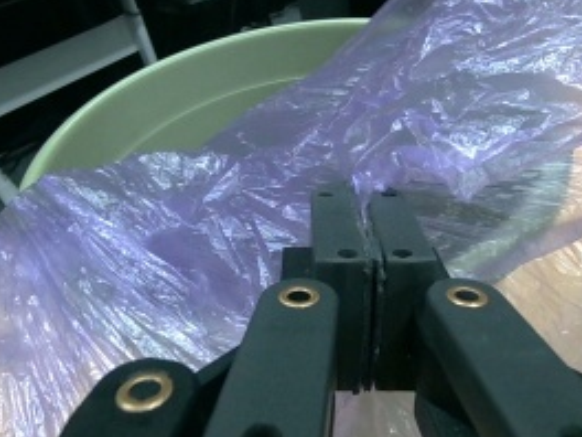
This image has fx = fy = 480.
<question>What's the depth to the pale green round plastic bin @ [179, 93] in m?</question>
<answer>0.27</answer>
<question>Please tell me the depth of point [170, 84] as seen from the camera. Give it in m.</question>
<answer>0.27</answer>
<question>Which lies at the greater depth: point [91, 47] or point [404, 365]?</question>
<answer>point [91, 47]</answer>
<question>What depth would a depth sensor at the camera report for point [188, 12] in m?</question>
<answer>1.85</answer>
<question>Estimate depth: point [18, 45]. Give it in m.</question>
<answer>1.88</answer>
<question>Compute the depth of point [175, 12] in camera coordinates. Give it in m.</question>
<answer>1.90</answer>
